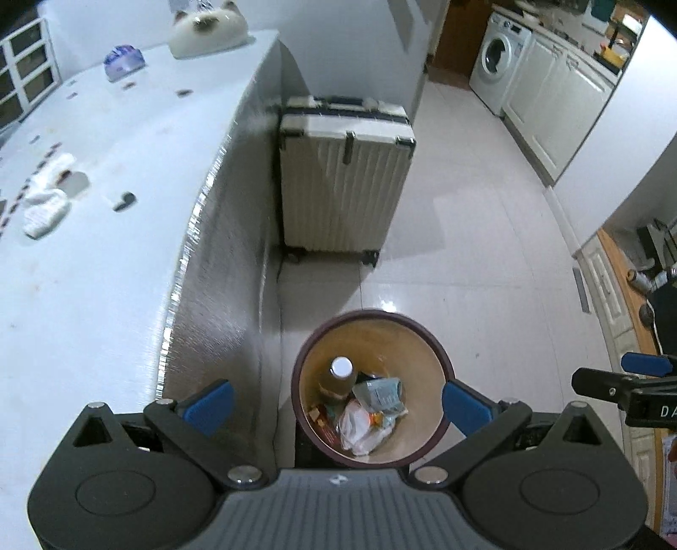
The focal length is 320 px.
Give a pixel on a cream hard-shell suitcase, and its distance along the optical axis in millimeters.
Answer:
(345, 177), 783 millimeters

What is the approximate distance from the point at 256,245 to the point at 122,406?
1.367 ft

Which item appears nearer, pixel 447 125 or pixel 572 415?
pixel 572 415

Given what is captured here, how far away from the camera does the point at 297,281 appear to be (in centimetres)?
108.8

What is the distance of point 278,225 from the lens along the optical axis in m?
0.976

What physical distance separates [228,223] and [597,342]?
1552 mm

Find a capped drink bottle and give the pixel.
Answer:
(340, 374)

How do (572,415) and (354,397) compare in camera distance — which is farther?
(354,397)

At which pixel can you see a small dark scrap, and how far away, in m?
(126, 200), 0.259 m

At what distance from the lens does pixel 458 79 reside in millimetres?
2158

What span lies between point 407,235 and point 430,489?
1.243m

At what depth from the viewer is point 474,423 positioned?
10.6cm

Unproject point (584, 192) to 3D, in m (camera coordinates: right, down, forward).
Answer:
(1.270, -0.599, 1.172)

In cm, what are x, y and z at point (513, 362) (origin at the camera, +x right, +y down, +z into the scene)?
(64.6, 19.8, 102.4)

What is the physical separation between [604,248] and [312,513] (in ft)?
5.476

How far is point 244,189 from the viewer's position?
416 mm

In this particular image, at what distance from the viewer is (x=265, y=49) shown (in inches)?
18.45

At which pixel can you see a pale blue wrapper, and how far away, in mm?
[381,391], 588 mm

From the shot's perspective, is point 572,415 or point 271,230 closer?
point 572,415

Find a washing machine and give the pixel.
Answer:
[496, 54]

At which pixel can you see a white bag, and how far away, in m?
[359,426], 0.581 m

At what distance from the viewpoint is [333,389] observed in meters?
0.526

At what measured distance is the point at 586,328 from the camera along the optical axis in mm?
1120
